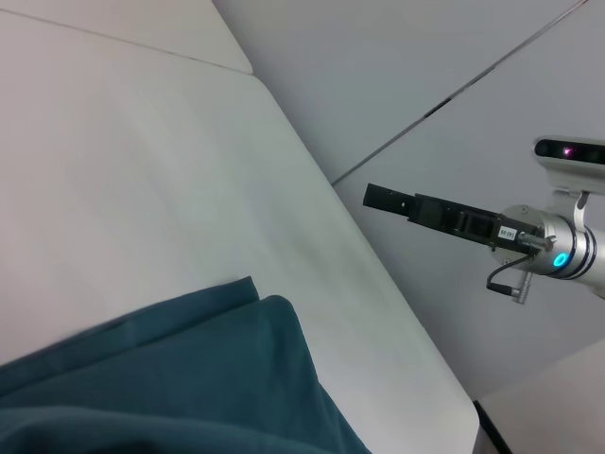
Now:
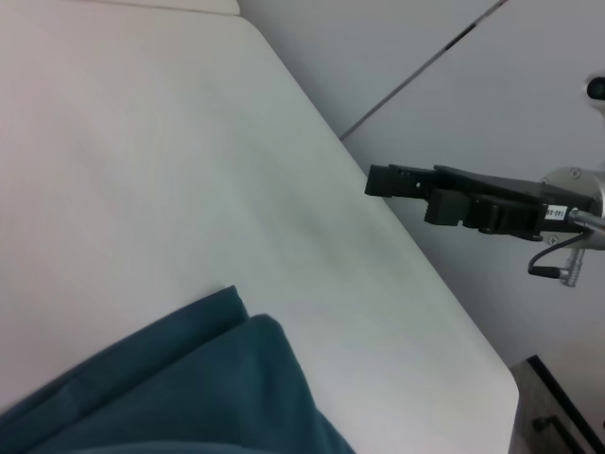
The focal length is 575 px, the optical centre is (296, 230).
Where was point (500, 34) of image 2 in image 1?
[470, 108]
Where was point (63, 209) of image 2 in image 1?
[124, 197]
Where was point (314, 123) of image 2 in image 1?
[310, 169]
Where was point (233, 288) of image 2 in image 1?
[249, 277]
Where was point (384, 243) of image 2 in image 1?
[365, 275]
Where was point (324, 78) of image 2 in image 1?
[320, 133]
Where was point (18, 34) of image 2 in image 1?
[90, 64]
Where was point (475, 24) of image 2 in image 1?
[450, 98]
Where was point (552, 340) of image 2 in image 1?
[508, 376]
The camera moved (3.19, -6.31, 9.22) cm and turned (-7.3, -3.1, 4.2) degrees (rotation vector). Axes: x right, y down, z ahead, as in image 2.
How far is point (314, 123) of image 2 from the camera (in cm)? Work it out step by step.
Same point in image 1: (310, 169)
Lens distortion: small
With the camera's turn undone = (310, 169) rotated by (7.3, 3.1, -4.2) degrees = (335, 91)
Parallax in y = 91 - 123 = -32 px
Pixels from centre = 91 - 230 = -139 px
Depth = (focal length · move down - pixels from centre · move ahead) / parallax = (575 · (-6.31) - (-139) · 9.22) / (-32) = (-3628.25 - (-1281.58)) / (-32) = -2346.67 / (-32) = 73.3 cm
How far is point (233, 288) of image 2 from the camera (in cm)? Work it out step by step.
Same point in image 1: (249, 277)
Lens distortion: small
With the camera's turn undone = (249, 277) rotated by (7.3, 3.1, -4.2) degrees = (281, 206)
Parallax in y = 206 - 288 = -82 px
Pixels from centre = 206 - 230 = -24 px
Depth = (focal length · move down - pixels from centre · move ahead) / parallax = (575 · (-6.31) - (-24) · 9.22) / (-82) = (-3628.25 - (-221.28)) / (-82) = -3406.97 / (-82) = 41.5 cm
